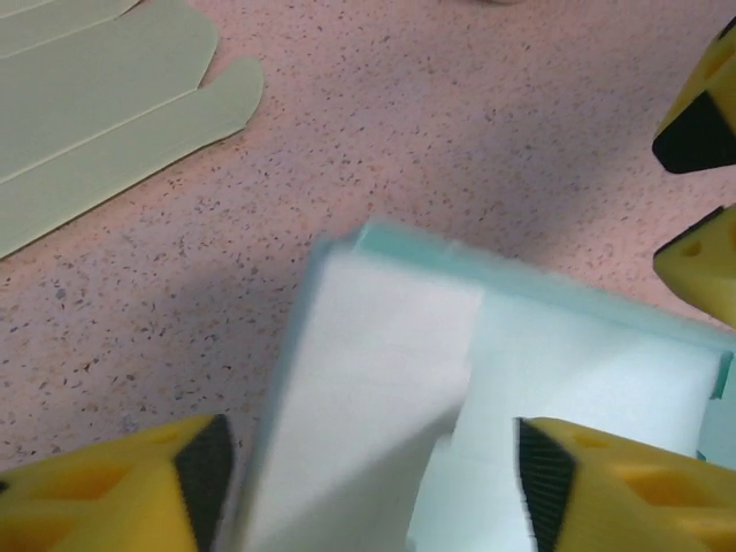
Depth reading at the surface at column 558, row 40? -> 32.9 centimetres.
The surface at column 365, row 353 — depth? -> 9.4 centimetres.
Could you estimate how far the surface at column 336, row 496 is from the camera? -> 9.3 centimetres.
